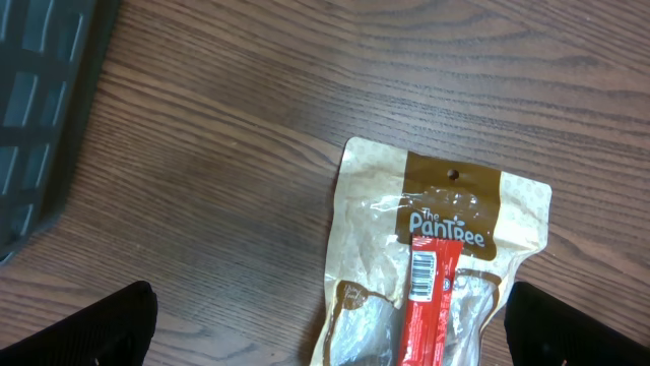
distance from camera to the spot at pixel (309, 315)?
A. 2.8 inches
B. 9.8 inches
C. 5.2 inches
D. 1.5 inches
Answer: B.
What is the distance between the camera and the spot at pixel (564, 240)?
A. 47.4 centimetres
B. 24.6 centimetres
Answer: B.
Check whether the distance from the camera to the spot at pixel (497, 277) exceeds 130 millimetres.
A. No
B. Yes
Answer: B.
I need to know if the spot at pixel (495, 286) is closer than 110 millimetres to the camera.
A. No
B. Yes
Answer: A.
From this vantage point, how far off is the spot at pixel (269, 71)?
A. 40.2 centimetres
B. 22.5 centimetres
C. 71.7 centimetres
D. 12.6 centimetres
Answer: B.
